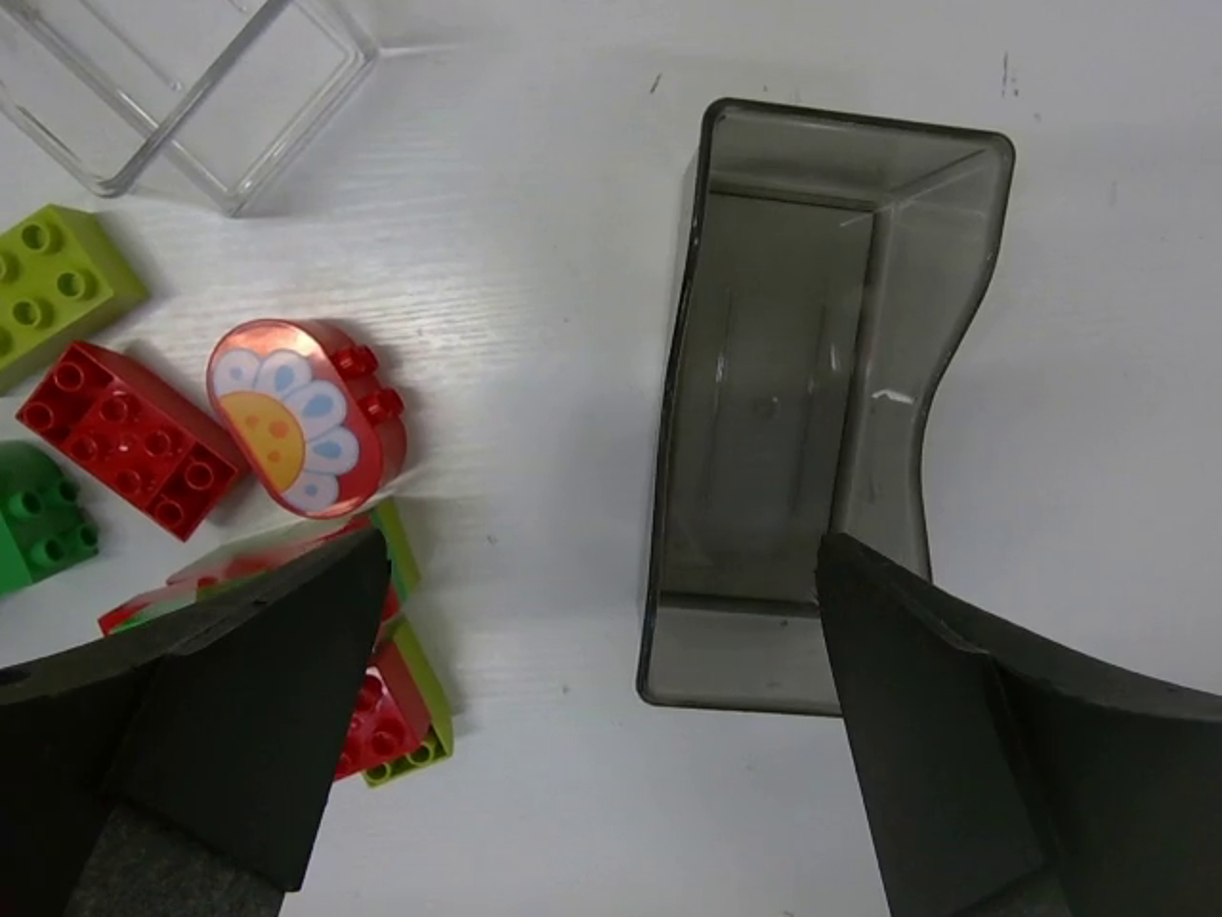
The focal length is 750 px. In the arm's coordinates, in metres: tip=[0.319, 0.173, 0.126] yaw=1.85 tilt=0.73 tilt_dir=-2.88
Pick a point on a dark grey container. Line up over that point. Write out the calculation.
Dark grey container: pixel (846, 230)
Going straight down, the gripper lands at: (609, 463)
Gap right in the image ≈ 0.079 m
Gap up in the image ≈ 0.078 m
Image right, in the arm's axes = (cos(yaw), sin(yaw)) = (cos(1.85), sin(1.85)) = (-0.276, 0.961)
Image up, in the arm's axes = (-sin(yaw), cos(yaw)) = (-0.961, -0.276)
Move = gap right × image right + gap up × image up = 0.079 × (-0.276, 0.961) + 0.078 × (-0.961, -0.276) = (-0.097, 0.054) m
New position = tip + move = (0.319, 0.173) + (-0.097, 0.054) = (0.222, 0.227) m
Length of the move = √((-0.097)² + 0.054²) = 0.111 m
Lined up already (within 0.02 m)? 0.111 ≥ 0.02, so no
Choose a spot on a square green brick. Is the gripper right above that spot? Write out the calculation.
Square green brick: pixel (65, 277)
Going straight down, the gripper lands at: (609, 463)
Gap right in the image ≈ -0.164 m
Gap up in the image ≈ 0.060 m
Image right, in the arm's axes = (cos(yaw), sin(yaw)) = (cos(1.85), sin(1.85)) = (-0.276, 0.961)
Image up, in the arm's axes = (-sin(yaw), cos(yaw)) = (-0.961, -0.276)
Move = gap right × image right + gap up × image up = -0.164 × (-0.276, 0.961) + 0.060 × (-0.961, -0.276) = (-0.012, -0.174) m
New position = tip + move = (0.319, 0.173) + (-0.012, -0.174) = (0.307, -0.001) m
Length of the move = √((-0.012)² + (-0.174)²) = 0.174 m
Lined up (within 0.02 m)? 0.174 ≥ 0.02, so no
